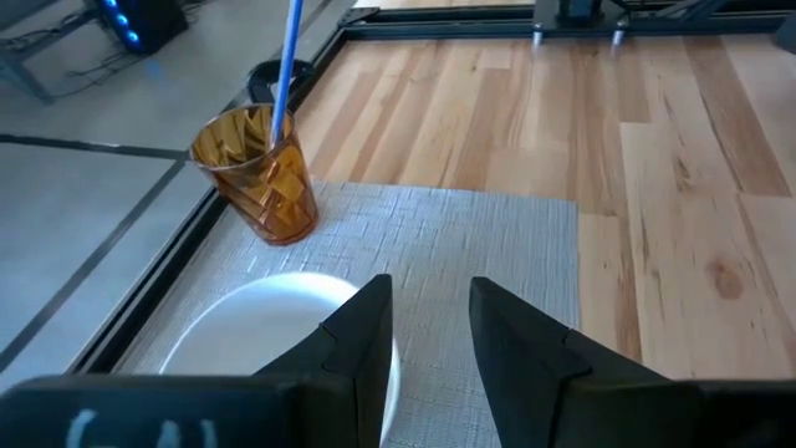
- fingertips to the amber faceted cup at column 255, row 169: 10.1 in.
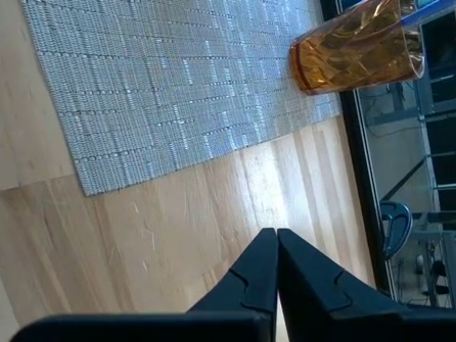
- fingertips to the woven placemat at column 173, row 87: 6.4 in.
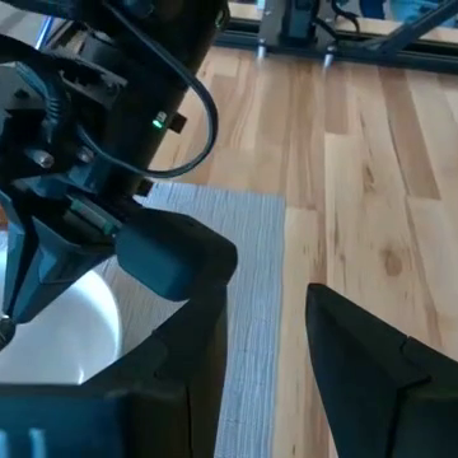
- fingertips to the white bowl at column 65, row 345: 10.6 in.
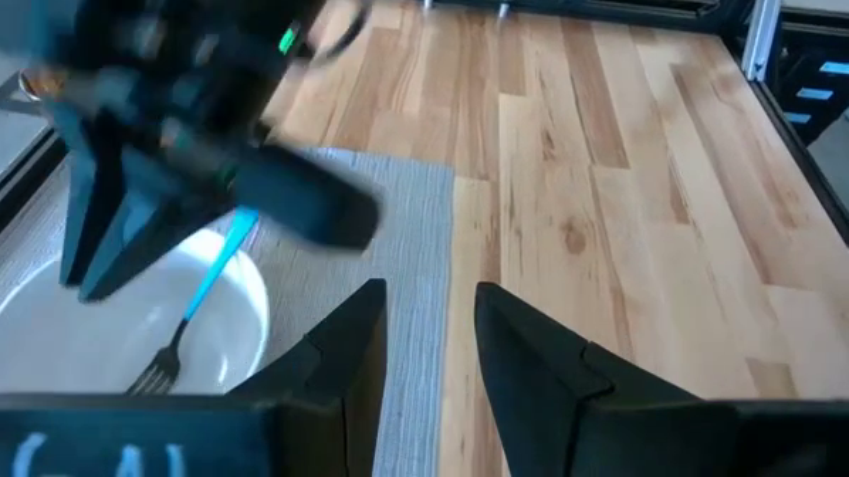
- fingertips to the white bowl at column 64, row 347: 10.9 in.
